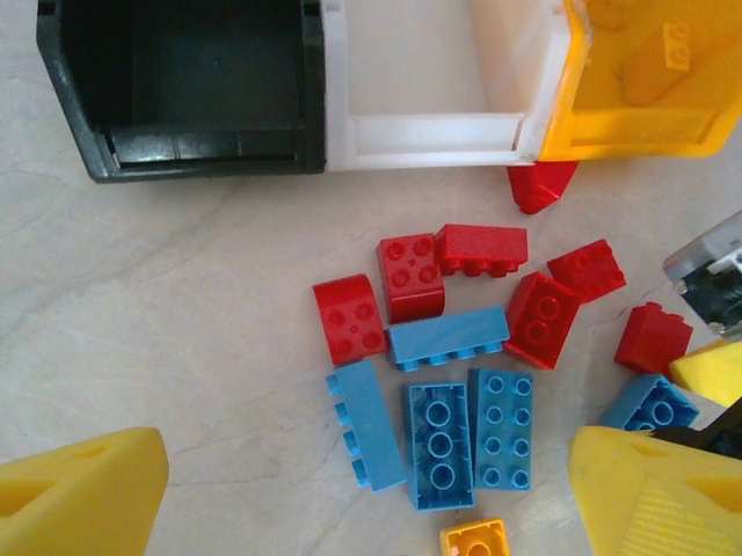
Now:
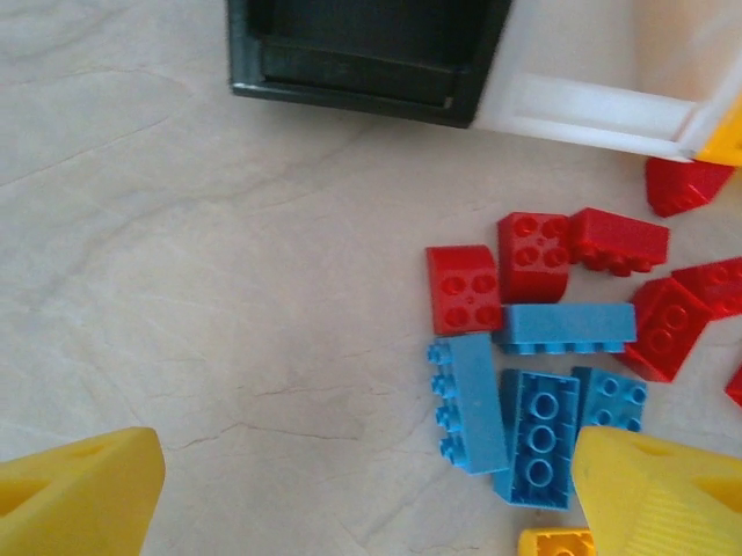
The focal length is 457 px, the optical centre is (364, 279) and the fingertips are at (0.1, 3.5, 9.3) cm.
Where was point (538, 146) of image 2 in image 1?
[401, 172]
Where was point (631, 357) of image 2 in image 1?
[511, 353]
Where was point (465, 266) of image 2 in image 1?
[345, 299]
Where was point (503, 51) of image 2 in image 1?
[330, 102]
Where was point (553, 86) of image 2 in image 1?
[387, 123]
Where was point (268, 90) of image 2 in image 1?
[128, 175]
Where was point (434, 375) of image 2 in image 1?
[336, 403]
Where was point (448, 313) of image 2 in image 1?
[334, 345]
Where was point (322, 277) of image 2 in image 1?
[219, 332]
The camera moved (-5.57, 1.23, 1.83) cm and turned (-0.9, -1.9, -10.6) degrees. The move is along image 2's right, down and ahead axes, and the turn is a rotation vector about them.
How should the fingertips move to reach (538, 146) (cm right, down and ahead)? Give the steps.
Same point in image 1: (401, 172)
Lens distortion: small
Corrected for the turn = (401, 172) rotated by (0.9, 1.9, 10.6) degrees = (436, 174)
Parallax in x = 436 - 538 = -102 px
Pixels from centre = 436 - 364 = 72 px
Depth = (focal length × move right - pixels from centre × move ahead) / parallax = (457 × (-5.57) - 72 × 1.83) / (-102) = (-2545.49 - 131.76) / (-102) = -2677.25 / (-102) = 26.2 cm
Right of the camera = (x - centre x) × depth / focal length = (538 - 364) × 26.2 / 457 = 10.0 cm
Down from the camera = (y - centre y) × depth / focal length = (146 - 279) × 26.2 / 457 = -7.6 cm
From the fingertips = (right, down, depth) - fingertips = (10.0, -7.6, 26.2) - (0.1, 3.5, 9.3) = (9.9, -11.1, 16.9) cm
Would closing now pinch that exact spot? no
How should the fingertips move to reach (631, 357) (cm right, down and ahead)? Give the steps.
Same point in image 1: (511, 353)
Lens distortion: small
Corrected for the turn = (511, 353) rotated by (0.9, 1.9, 10.6) degrees = (512, 374)
Parallax in x = 512 - 631 = -119 px
Pixels from centre = 512 - 364 = 148 px
Depth = (focal length × move right - pixels from centre × move ahead) / parallax = (457 × (-5.57) - 148 × 1.83) / (-119) = (-2545.49 - 270.84) / (-119) = -2816.33 / (-119) = 23.7 cm
Right of the camera ≈ 14.0 cm
Down from the camera ≈ 4.1 cm
From the fingertips = (right, down, depth) - fingertips = (14.0, 4.1, 23.7) - (0.1, 3.5, 9.3) = (13.9, 0.6, 14.4) cm
Would closing now pinch that exact spot? no
